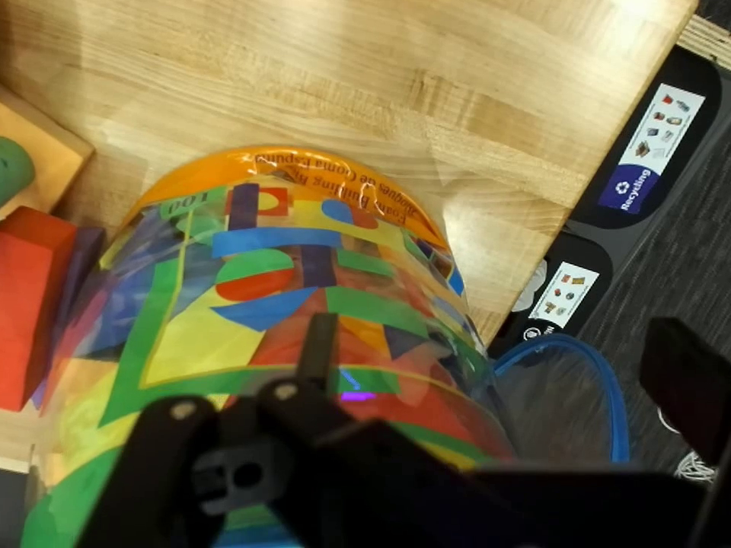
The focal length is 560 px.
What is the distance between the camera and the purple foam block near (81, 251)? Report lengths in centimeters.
39

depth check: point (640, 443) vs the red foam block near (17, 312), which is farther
point (640, 443)

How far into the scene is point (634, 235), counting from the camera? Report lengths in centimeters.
97

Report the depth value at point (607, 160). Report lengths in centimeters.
88

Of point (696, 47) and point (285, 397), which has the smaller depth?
point (285, 397)

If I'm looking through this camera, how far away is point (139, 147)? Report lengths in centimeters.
39

